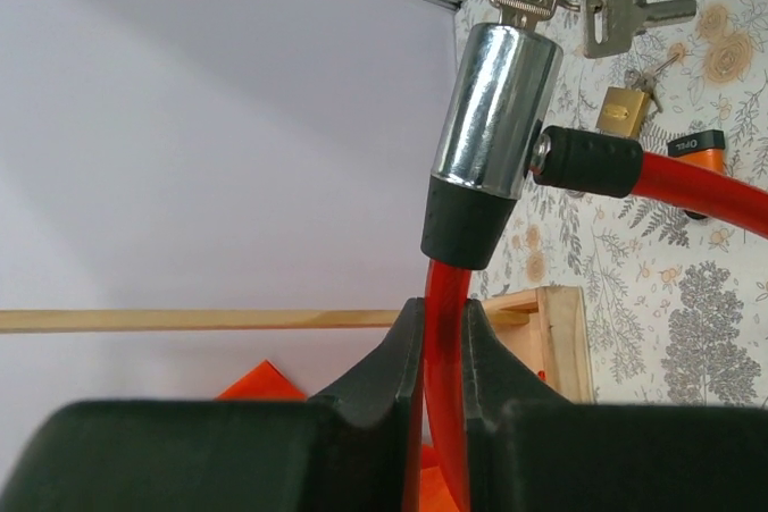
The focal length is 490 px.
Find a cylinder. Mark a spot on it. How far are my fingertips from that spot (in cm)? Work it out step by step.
Where the fingertips would meet: pixel (445, 306), depth: about 14.9 cm
Cylinder: pixel (511, 58), depth: about 11.3 cm
Ahead = object depth - fingertip depth = 11.3 - 14.9 = -3.6 cm
Right of the fingertips: about 1.6 cm
Down from the fingertips: about -6.2 cm
Straight-line distance = sqrt(ahead^2 + right^2 + down^2) = sqrt((-3.6)^2 + 1.6^2 + (-6.2)^2) = 7.3 cm
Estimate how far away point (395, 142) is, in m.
0.81
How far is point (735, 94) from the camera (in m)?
0.41
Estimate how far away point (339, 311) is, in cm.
52.4
